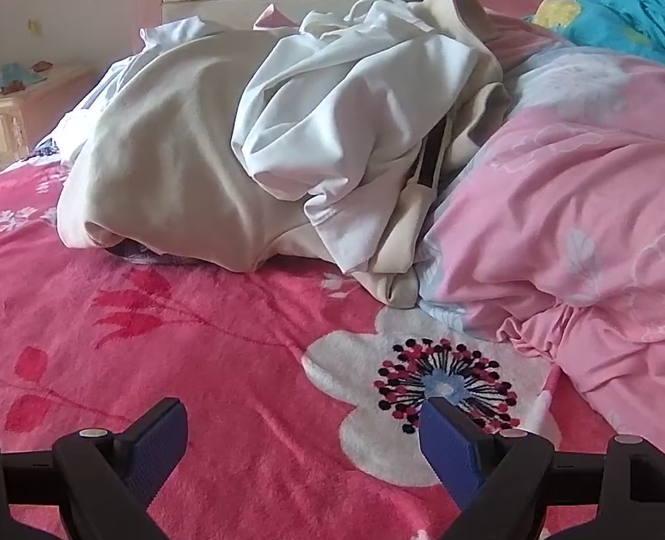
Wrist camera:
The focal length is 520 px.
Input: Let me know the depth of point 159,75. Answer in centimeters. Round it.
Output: 54 cm.
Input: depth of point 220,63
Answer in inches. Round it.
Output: 22 in.
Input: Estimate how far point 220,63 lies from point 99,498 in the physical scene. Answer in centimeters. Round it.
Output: 57 cm.
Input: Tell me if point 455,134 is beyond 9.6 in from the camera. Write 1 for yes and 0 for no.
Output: 1
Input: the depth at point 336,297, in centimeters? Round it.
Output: 53 cm.
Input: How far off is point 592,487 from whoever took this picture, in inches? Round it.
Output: 3 in.
